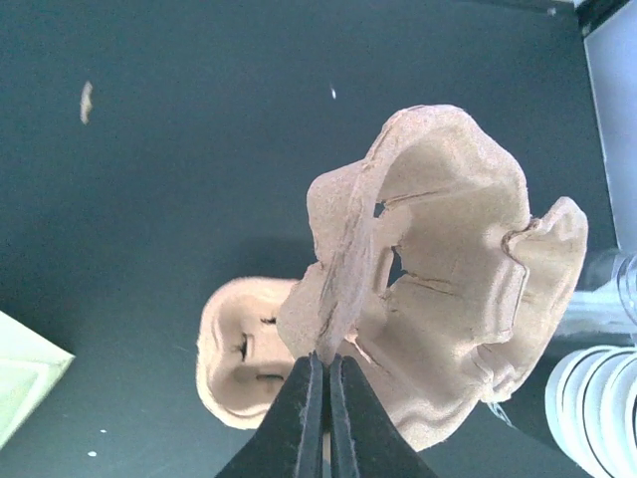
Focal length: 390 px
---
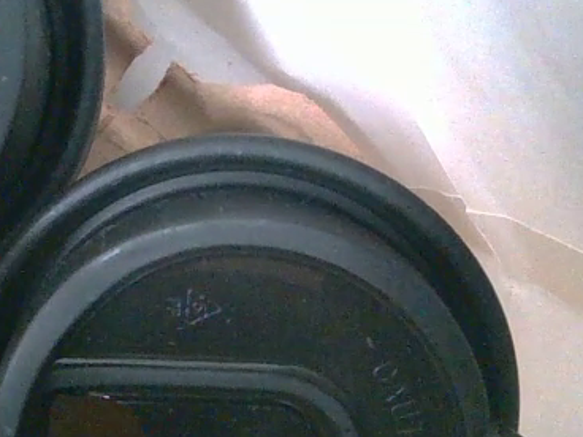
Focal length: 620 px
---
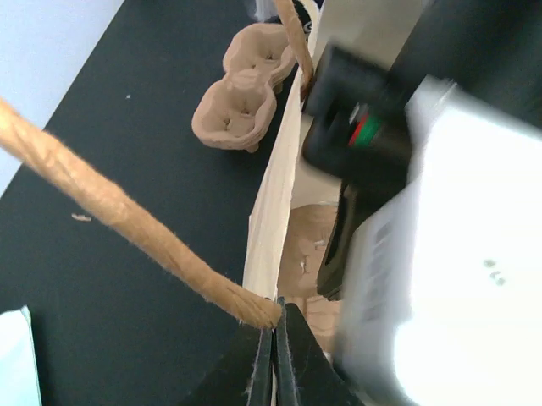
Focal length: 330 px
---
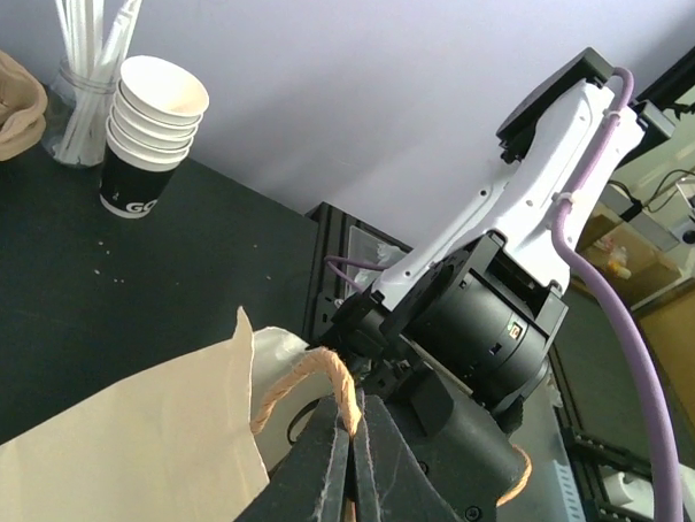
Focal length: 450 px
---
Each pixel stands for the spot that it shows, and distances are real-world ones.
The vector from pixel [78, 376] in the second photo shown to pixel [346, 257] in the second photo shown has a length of 4 centimeters.
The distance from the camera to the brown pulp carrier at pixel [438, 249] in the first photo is 15 centimeters.
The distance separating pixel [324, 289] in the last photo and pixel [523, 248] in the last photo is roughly 42 centimeters.
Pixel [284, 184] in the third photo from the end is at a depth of 10 centimeters.
